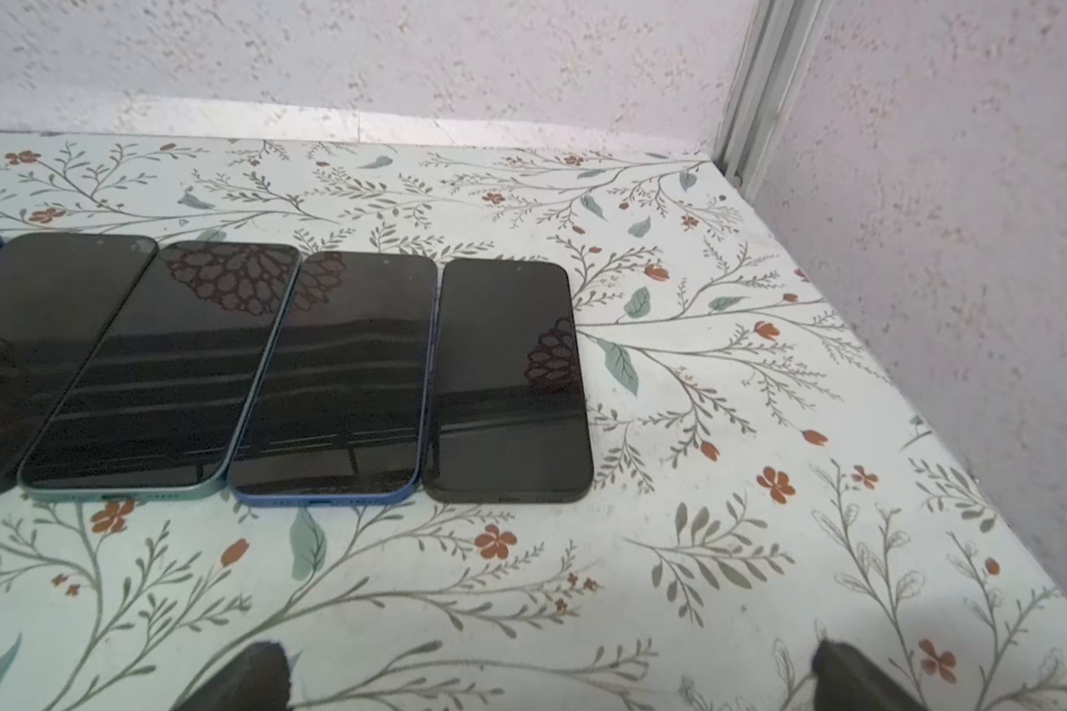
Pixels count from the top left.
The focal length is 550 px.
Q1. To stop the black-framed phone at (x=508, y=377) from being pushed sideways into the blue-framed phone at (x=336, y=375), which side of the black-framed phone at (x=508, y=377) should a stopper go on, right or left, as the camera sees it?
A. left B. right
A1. A. left

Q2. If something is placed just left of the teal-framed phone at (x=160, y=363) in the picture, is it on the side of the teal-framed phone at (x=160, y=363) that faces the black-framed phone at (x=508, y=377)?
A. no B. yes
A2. A. no

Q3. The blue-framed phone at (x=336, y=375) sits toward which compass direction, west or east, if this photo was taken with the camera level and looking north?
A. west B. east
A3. A. west

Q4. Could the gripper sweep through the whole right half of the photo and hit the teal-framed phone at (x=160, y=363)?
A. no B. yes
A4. A. no

